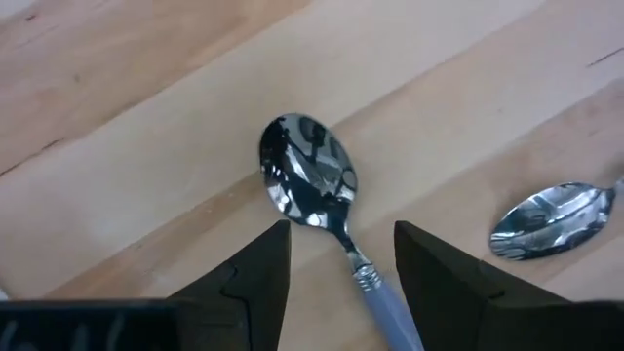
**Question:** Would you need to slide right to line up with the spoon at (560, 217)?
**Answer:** Yes.

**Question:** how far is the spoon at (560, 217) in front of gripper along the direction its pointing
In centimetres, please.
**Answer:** 3

